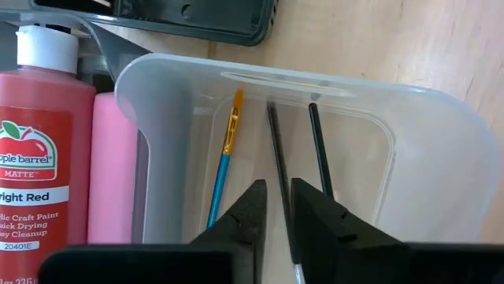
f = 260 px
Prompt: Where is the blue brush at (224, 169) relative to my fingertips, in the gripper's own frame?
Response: Left 0.031 m / down 0.023 m / forward 0.067 m.

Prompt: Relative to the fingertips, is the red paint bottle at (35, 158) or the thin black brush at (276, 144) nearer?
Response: The thin black brush.

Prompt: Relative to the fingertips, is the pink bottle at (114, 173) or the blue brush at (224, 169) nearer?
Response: The blue brush.

